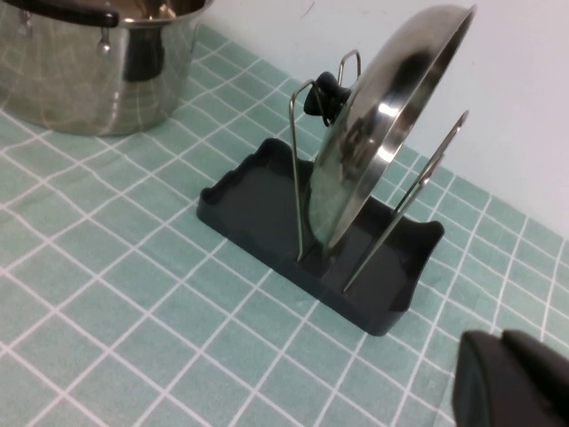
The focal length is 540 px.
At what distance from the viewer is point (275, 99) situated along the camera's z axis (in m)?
0.65

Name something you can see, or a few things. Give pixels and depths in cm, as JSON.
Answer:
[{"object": "rack", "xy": [259, 200], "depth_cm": 51.5}]

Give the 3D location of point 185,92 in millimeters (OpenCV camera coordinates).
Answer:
(-109, -149, 604)

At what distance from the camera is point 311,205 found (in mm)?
378

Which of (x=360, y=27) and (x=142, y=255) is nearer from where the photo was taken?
(x=142, y=255)

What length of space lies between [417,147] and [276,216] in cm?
24.9

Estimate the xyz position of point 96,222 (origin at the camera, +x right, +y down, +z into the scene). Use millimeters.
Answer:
(-151, -2, 439)

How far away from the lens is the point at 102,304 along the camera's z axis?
0.39m

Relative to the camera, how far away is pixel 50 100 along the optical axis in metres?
0.47

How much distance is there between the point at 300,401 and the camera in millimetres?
382

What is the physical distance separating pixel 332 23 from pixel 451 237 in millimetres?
288

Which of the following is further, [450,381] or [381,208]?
[381,208]

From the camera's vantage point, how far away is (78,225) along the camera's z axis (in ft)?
1.42

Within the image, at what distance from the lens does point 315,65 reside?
2.245 feet

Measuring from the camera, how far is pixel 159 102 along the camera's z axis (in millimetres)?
524

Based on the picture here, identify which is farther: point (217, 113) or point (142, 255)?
point (217, 113)

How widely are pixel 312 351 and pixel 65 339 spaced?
177 mm

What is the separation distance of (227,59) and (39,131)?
0.896 ft
